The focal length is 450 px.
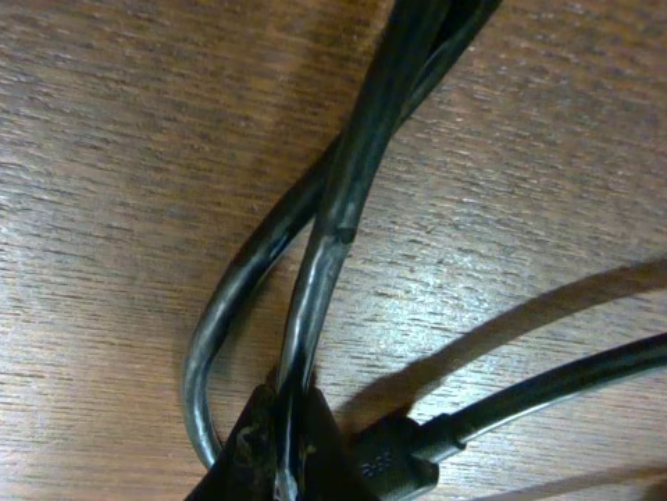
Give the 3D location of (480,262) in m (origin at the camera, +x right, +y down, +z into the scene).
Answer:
(0.026, 0.002, 0.083)

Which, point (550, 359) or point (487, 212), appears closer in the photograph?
point (487, 212)

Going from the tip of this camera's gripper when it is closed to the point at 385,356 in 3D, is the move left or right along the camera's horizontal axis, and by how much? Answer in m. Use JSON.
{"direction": "right", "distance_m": 0.019}

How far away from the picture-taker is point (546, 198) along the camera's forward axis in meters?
0.076

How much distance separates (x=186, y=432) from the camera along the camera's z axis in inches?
4.14

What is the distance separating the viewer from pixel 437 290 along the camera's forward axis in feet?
0.281

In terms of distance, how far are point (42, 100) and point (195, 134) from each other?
0.072 feet

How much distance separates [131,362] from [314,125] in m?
0.063

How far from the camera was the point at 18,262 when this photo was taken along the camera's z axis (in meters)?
0.076

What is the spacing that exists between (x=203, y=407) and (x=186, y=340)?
0.016 meters

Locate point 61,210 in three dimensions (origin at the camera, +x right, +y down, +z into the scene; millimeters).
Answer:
(-45, -7, 71)

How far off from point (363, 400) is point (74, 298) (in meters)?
0.064

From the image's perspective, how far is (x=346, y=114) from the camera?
0.066 m

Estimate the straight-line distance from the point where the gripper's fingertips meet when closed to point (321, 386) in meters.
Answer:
0.008

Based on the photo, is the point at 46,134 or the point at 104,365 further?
the point at 104,365

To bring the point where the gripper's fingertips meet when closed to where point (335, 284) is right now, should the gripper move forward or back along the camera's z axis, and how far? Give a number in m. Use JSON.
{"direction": "back", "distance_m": 0.019}

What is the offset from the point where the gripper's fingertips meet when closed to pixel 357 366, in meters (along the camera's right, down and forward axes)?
(0.014, -0.009, 0.001)

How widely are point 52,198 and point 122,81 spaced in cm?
2.4

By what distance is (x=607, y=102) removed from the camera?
0.068 meters

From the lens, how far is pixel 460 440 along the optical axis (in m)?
0.096

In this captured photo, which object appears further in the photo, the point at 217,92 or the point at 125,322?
the point at 125,322

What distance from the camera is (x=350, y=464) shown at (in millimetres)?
64

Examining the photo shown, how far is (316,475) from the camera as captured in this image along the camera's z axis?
0.200 feet

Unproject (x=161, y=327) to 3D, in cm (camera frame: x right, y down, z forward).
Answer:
(-3.4, 1.5, 8.7)
